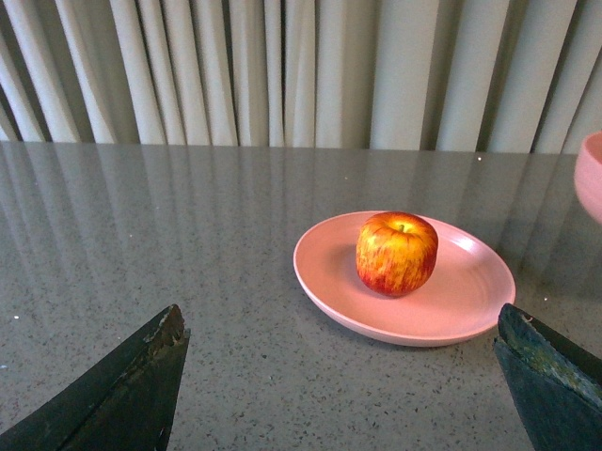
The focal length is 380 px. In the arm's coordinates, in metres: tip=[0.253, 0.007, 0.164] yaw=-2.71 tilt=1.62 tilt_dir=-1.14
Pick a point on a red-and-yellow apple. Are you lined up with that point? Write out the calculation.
Red-and-yellow apple: pixel (397, 251)
Spot straight below the gripper: below the image
Offset right in the image ≈ 0.071 m
Offset up in the image ≈ 0.176 m
Image right, in the arm's axes = (cos(yaw), sin(yaw)) = (cos(-2.71), sin(-2.71)) = (-0.908, -0.418)
Image up, in the arm's axes = (-sin(yaw), cos(yaw)) = (0.418, -0.908)
Move = offset right × image right + offset up × image up = 0.071 × (-0.908, -0.418) + 0.176 × (0.418, -0.908) = (0.009, -0.189) m
New position = tip + move = (0.253, 0.007) + (0.009, -0.189) = (0.262, -0.182) m
Length of the move = √(0.009² + (-0.189)²) = 0.189 m
Lined up (within 0.02 m)? 0.189 ≥ 0.02, so no
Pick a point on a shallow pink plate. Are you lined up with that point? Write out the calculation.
Shallow pink plate: pixel (470, 301)
Spot straight below the gripper: below the image
Offset right in the image ≈ 0.147 m
Offset up in the image ≈ 0.183 m
Image right, in the arm's axes = (cos(yaw), sin(yaw)) = (cos(-2.71), sin(-2.71)) = (-0.908, -0.418)
Image up, in the arm's axes = (-sin(yaw), cos(yaw)) = (0.418, -0.908)
Move = offset right × image right + offset up × image up = 0.147 × (-0.908, -0.418) + 0.183 × (0.418, -0.908) = (-0.057, -0.228) m
New position = tip + move = (0.253, 0.007) + (-0.057, -0.228) = (0.196, -0.221) m
Length of the move = √((-0.057)² + (-0.228)²) = 0.235 m
Lined up (within 0.02 m)? 0.235 ≥ 0.02, so no
